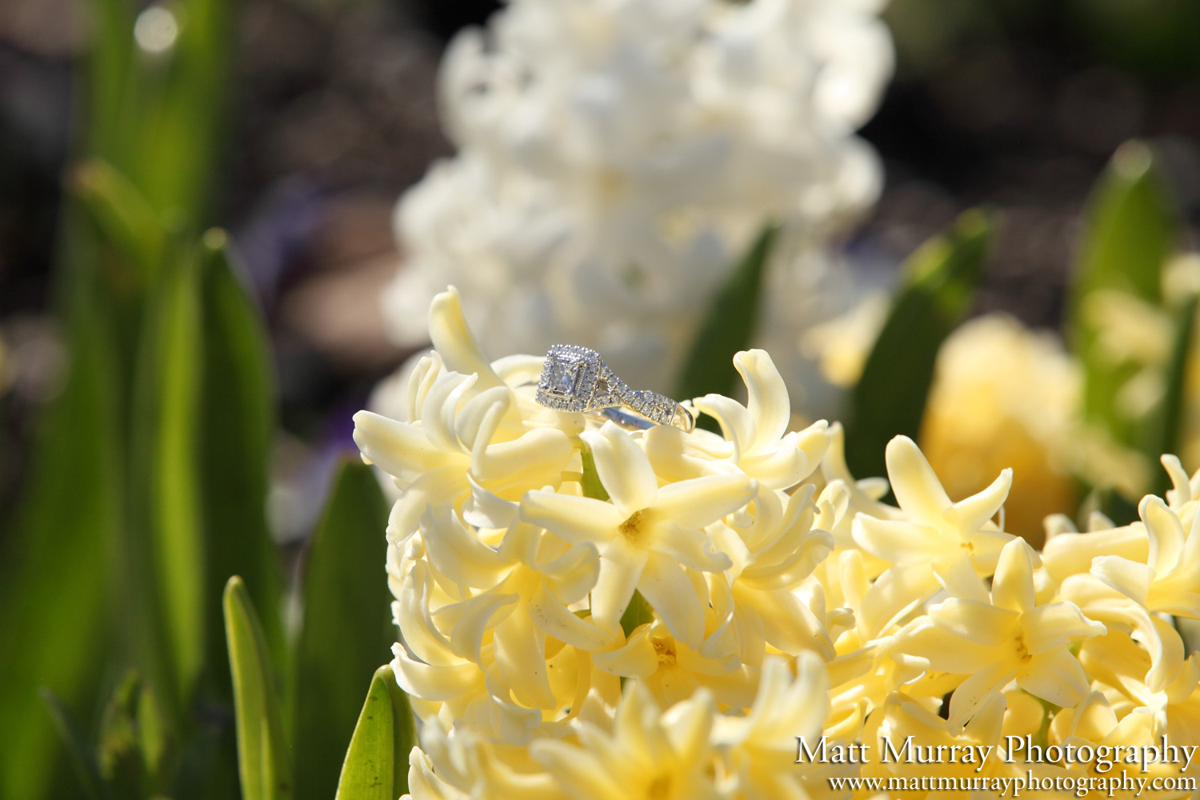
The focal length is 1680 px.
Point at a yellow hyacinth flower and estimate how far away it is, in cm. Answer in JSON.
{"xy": [1005, 639], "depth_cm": 23.0}
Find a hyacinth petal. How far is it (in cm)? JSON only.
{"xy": [398, 446], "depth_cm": 22.9}
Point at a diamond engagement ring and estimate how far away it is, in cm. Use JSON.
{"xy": [602, 391], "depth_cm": 25.7}
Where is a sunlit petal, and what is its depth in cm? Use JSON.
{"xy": [571, 516], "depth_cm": 21.8}
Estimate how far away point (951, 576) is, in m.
0.236
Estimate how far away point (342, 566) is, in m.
0.315
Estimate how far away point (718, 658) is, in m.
0.222
